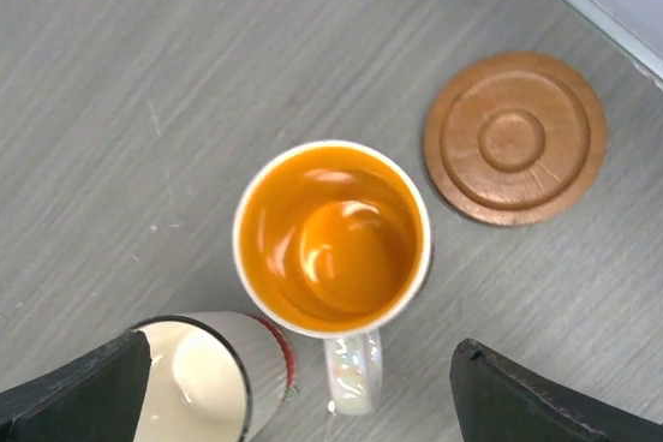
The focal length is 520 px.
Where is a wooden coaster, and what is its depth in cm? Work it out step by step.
Pixel: (517, 125)
Edge pixels: (427, 168), (600, 110)
Size in the image = √((600 − 427)² + (168 − 110)²) = 182 px
True size ≈ 10.9 cm
Distance from the camera = focal length × true size ÷ size in the image = 520 × 10.9 ÷ 182 = 31.1 cm
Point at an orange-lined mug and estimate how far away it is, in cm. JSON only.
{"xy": [333, 224], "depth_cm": 34.2}
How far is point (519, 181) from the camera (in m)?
0.327
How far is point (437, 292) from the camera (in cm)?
34.3
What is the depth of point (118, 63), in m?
0.386
